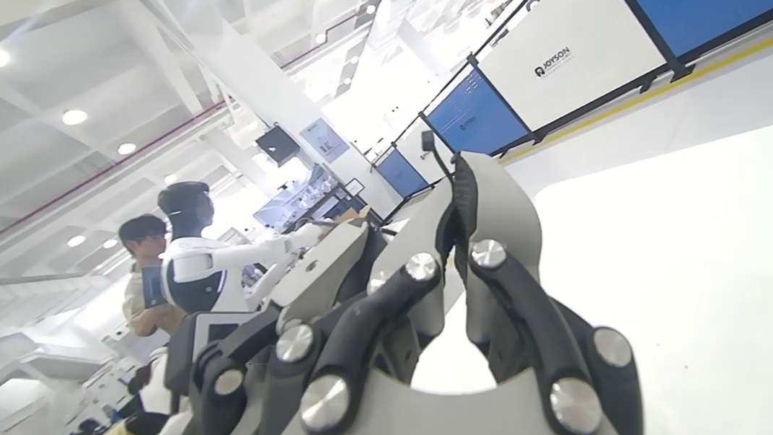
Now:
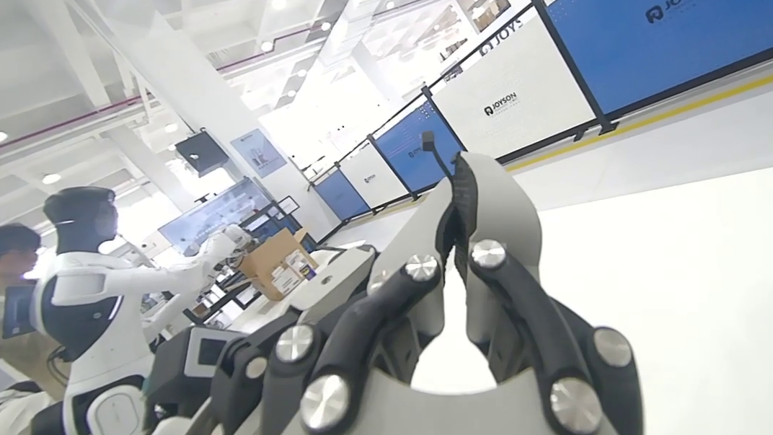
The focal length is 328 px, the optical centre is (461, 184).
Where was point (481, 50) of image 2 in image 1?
[527, 6]
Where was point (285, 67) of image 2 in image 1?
[338, 56]
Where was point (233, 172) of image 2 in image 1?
[305, 160]
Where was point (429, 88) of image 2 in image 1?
[474, 55]
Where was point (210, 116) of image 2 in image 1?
[281, 111]
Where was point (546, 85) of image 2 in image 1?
[604, 33]
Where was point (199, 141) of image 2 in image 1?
[274, 135]
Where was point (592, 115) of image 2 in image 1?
[661, 60]
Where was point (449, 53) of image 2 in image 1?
[495, 16]
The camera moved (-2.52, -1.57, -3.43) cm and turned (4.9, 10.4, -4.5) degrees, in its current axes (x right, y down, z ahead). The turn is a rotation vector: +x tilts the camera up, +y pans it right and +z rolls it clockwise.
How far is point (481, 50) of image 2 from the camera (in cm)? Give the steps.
Match in image 1: (527, 6)
Lens distortion: small
Without the rotation = (527, 6) rotated by (-4.9, -10.4, 4.5) degrees = (477, 47)
Disparity in x = 477 - 481 = -4 px, too small to triangulate
Depth ≈ 262.2 cm
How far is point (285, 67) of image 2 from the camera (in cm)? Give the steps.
Match in image 1: (338, 56)
Lens distortion: small
Without the rotation = (338, 56) rotated by (-4.9, -10.4, 4.5) degrees = (280, 66)
Disparity in x = 280 - 285 = -5 px, too small to triangulate
Depth ≈ 579.3 cm
